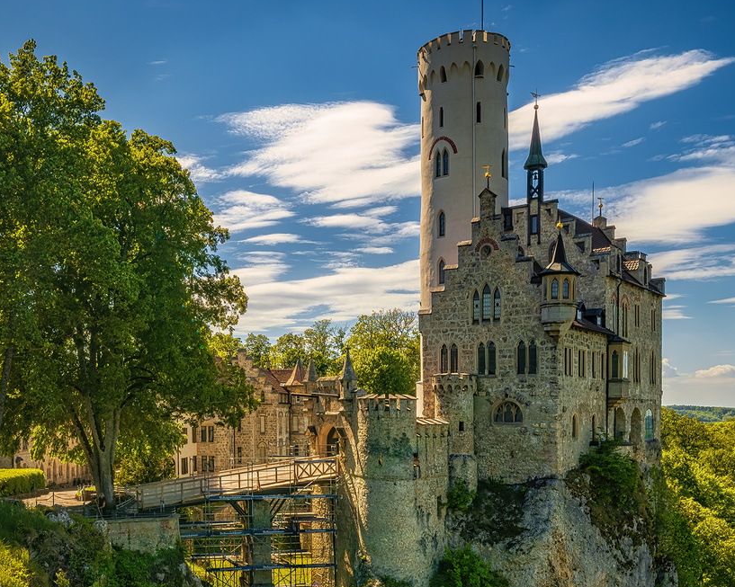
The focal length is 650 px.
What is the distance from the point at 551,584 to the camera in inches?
1192

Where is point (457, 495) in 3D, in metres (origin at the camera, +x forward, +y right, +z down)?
(30.90, 4.23, 9.69)

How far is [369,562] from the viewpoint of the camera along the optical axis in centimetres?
2844

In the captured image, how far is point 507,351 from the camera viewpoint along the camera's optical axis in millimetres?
32514

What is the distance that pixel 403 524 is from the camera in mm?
28764

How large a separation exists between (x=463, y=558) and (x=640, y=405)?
17298mm

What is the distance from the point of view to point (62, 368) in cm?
2372

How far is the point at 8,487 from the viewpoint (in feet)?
106

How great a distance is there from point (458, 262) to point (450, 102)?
1101cm

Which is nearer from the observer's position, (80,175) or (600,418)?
(80,175)

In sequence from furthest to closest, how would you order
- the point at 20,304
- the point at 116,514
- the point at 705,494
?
1. the point at 705,494
2. the point at 116,514
3. the point at 20,304

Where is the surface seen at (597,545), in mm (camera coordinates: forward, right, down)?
(32321, 11171, 12404)

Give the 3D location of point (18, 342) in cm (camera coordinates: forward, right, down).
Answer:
(2093, -1193, 164)

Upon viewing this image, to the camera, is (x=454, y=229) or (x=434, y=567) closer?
(x=434, y=567)

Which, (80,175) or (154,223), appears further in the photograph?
(154,223)

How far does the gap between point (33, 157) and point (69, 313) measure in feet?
18.6

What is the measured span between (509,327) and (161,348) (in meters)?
16.7

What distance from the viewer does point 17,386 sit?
2477 cm

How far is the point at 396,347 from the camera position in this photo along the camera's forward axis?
58.6 m

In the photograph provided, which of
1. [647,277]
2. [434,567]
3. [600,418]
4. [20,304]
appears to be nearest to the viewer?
[20,304]

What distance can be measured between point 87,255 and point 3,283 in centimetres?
296

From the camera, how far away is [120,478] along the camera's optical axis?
3874cm

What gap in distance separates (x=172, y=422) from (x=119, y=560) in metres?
8.06
